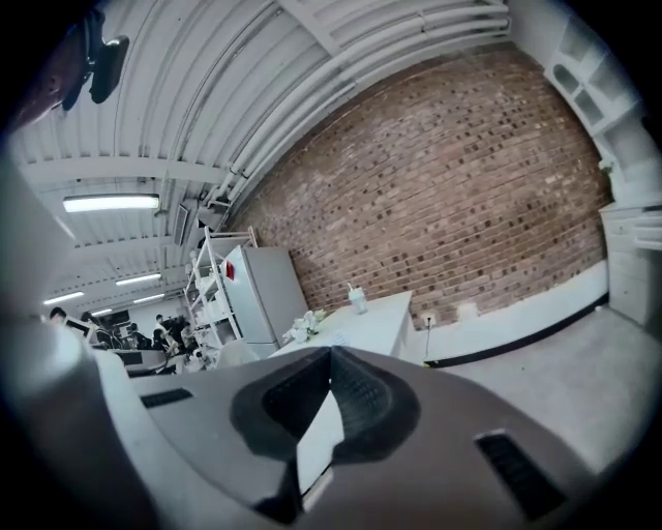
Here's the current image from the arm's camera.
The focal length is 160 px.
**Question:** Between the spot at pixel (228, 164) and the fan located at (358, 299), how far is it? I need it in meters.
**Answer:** Approximately 2.00 metres.

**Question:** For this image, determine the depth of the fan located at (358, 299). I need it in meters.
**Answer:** Approximately 0.91 metres.

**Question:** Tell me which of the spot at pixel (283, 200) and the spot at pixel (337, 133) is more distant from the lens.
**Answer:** The spot at pixel (283, 200).

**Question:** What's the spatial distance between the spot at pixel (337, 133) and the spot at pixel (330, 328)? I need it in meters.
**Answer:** Approximately 1.68 metres.

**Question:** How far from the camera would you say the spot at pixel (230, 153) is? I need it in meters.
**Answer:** Approximately 1.55 metres.

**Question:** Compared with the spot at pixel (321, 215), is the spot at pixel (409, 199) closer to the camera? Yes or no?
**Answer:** Yes.

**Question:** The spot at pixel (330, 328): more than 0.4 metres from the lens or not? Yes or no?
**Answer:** Yes.

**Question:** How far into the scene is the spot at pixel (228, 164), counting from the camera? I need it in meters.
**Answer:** Approximately 1.40 metres.

